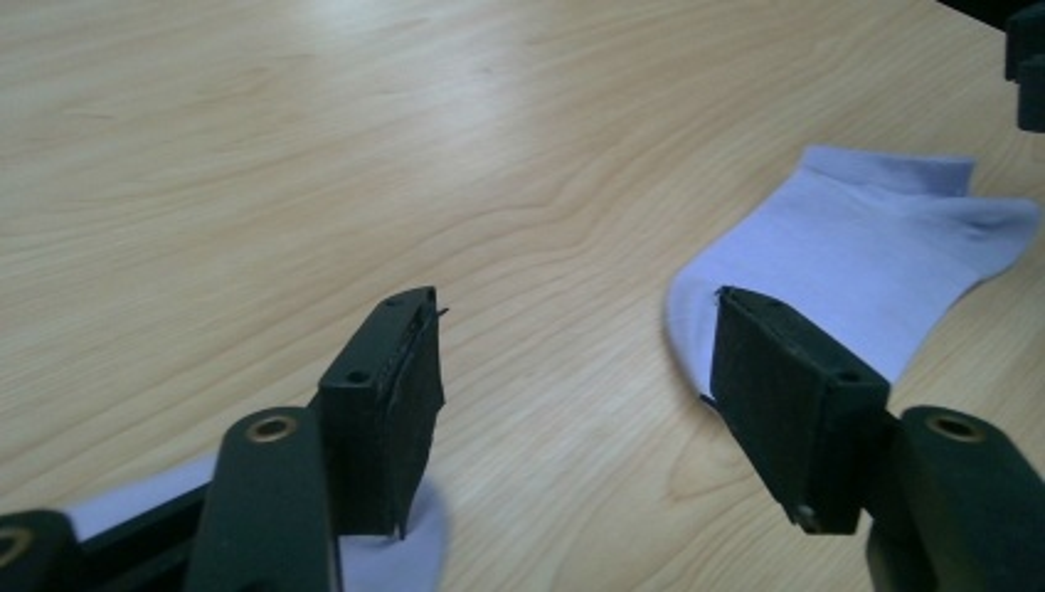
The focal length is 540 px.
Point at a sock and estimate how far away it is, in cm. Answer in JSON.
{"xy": [868, 242], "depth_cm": 22.7}
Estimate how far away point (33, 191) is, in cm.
22.1
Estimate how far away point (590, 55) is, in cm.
30.3
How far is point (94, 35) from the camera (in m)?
0.286
